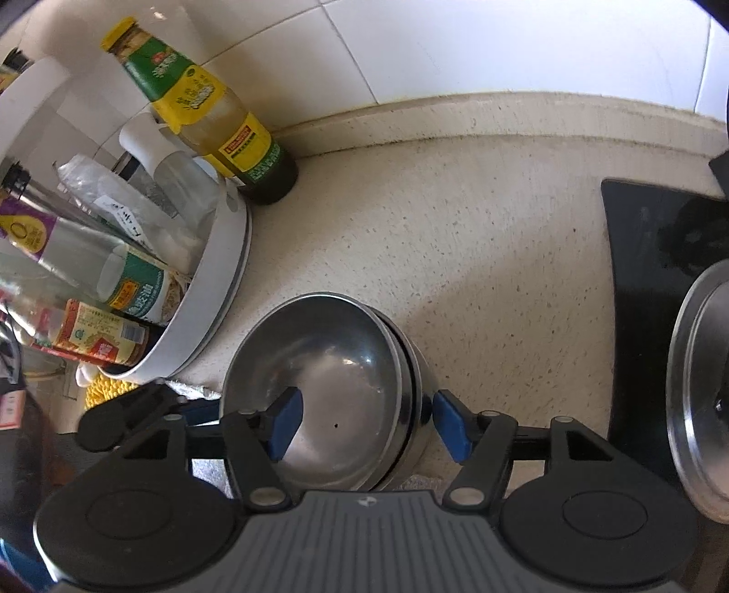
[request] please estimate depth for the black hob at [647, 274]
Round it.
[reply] 7in
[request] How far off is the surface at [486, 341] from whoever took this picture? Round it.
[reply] 9in
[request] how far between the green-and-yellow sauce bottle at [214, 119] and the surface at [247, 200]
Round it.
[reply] 5in
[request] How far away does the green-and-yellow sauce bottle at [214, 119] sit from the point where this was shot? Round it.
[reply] 10in
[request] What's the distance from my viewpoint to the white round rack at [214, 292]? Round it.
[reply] 12in
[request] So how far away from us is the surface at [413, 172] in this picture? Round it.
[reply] 12in
